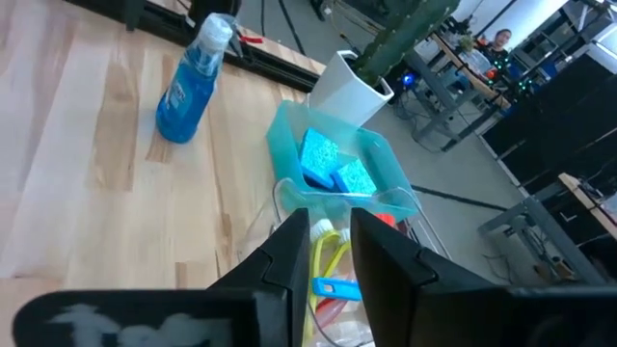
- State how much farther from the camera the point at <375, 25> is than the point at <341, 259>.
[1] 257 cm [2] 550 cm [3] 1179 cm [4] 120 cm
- 2
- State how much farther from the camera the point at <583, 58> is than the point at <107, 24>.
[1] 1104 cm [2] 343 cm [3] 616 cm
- 2
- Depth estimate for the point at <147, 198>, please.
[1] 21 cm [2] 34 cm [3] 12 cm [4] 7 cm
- 2
